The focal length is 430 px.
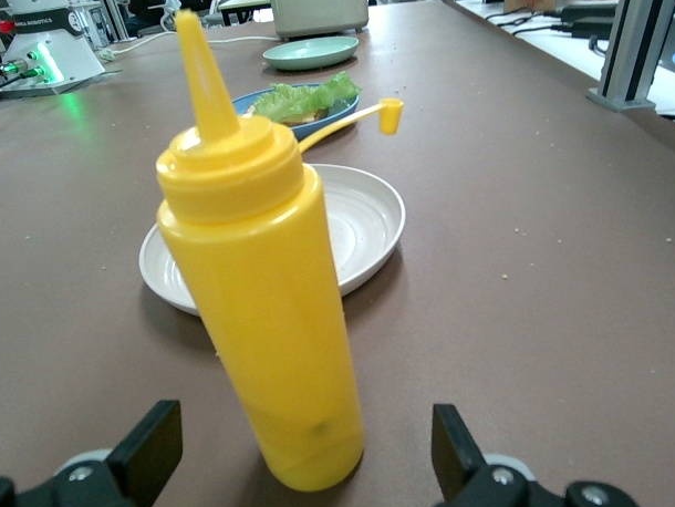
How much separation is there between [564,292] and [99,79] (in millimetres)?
1118

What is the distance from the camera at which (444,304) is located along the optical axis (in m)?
0.27

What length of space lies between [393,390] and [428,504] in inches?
2.28

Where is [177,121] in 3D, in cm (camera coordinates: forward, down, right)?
(66.0, -20.4, -24.7)

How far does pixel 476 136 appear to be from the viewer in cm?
48.0

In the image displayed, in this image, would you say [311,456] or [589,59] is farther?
[589,59]

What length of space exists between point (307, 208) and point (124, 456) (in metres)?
0.08

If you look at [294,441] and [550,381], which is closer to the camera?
[294,441]

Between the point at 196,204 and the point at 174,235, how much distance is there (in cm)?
1.2

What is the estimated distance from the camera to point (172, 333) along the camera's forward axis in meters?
0.28

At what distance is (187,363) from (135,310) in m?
0.07

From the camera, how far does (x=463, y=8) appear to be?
1244 millimetres

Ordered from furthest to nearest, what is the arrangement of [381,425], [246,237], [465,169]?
[465,169] → [381,425] → [246,237]

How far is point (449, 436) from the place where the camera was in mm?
124

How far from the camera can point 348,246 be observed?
1.051 feet

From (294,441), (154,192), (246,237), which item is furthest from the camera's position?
(154,192)

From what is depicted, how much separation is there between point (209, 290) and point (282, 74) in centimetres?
79.5

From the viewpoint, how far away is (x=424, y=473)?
18.6 cm

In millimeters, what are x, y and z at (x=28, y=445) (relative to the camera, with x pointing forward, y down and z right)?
(221, 100, -161)

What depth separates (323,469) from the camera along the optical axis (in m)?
0.17

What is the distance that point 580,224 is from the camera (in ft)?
1.06

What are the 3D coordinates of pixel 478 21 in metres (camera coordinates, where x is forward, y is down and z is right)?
(1.052, -0.573, 0.349)

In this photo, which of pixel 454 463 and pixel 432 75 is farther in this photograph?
pixel 432 75
